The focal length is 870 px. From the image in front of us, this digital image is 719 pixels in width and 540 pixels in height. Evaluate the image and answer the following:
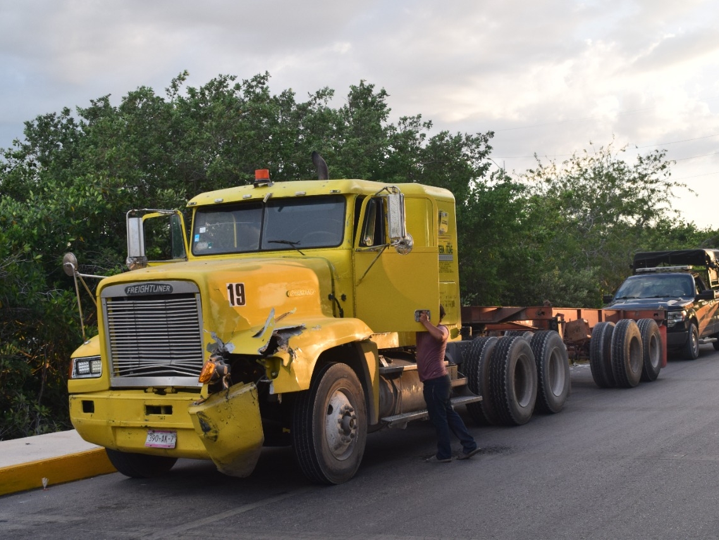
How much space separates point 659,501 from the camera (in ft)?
21.5

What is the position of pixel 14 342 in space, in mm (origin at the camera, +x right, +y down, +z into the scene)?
(-4633, 967, 11636)

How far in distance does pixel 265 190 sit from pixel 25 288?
4.73 m

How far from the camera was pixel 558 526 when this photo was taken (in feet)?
19.6

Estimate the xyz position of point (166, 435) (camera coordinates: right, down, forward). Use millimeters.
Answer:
(-1575, 1348, 7077)

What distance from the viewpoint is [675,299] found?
61.3 feet

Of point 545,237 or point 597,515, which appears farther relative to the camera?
point 545,237

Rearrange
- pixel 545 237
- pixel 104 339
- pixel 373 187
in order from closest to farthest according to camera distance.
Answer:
pixel 104 339, pixel 373 187, pixel 545 237

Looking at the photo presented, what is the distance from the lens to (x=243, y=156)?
61.5 feet

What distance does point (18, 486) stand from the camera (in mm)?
7809

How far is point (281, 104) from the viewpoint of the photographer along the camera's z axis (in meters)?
23.8

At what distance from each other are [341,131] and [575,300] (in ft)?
29.6

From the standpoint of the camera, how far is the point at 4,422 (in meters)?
11.4

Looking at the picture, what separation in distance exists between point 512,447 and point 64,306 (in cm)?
646

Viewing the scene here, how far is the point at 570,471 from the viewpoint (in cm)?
776

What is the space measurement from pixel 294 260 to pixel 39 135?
67.2 feet

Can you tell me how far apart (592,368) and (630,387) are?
2.28 ft

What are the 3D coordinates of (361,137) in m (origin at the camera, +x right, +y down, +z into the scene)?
(0.05, -3.48, 22.67)

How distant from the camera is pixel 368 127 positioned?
22.3 metres

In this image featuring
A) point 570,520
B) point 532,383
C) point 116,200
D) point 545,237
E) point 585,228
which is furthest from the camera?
point 585,228

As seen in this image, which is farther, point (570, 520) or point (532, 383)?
point (532, 383)

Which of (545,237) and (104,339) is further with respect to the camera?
(545,237)

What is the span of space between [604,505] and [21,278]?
860 cm
